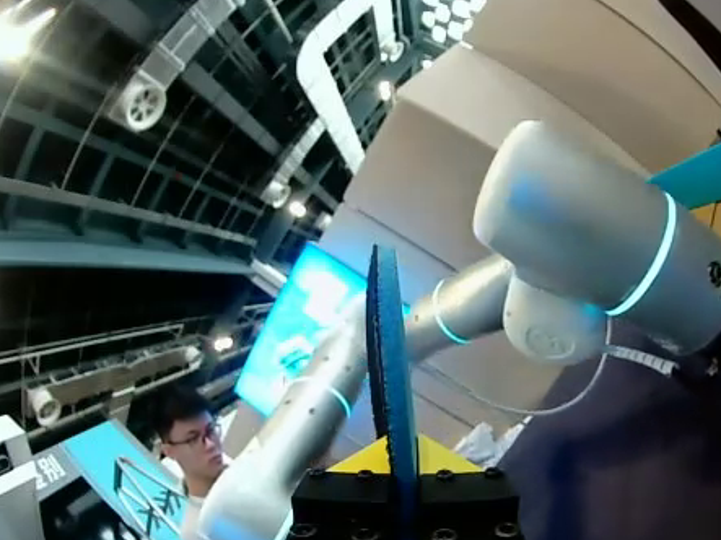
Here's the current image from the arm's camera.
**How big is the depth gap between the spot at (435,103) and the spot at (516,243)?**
1.44 m

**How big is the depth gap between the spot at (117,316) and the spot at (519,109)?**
4.77 m

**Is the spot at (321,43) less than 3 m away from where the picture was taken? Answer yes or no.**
No

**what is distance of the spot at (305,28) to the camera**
5.86 m

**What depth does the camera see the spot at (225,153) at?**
7.61 m

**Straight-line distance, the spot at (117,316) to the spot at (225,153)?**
4.54 m

